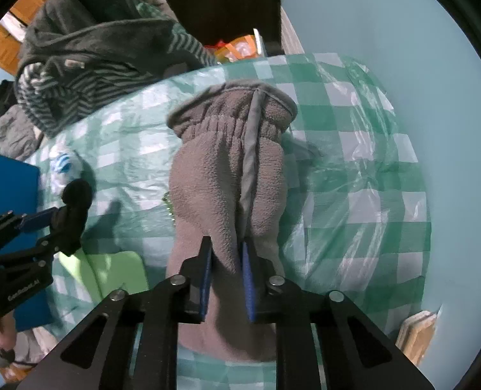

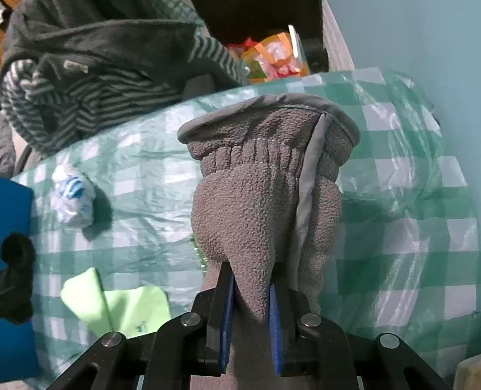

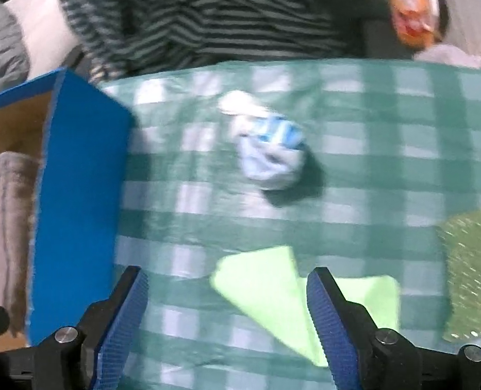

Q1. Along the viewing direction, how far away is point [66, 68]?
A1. 23.0 cm

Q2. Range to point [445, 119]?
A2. 24.0 cm

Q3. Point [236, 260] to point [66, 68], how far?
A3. 22.4 cm

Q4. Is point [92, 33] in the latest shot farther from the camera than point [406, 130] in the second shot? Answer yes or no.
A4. yes

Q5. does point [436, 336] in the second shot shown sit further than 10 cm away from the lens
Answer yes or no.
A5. yes

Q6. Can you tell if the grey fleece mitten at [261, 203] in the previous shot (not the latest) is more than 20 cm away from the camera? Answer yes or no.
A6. no

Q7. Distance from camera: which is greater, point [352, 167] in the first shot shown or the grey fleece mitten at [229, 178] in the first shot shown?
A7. point [352, 167] in the first shot shown

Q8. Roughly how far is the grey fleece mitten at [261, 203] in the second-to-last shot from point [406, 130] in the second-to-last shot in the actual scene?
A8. 18.6 cm

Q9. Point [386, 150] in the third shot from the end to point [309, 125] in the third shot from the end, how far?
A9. 8.2 cm

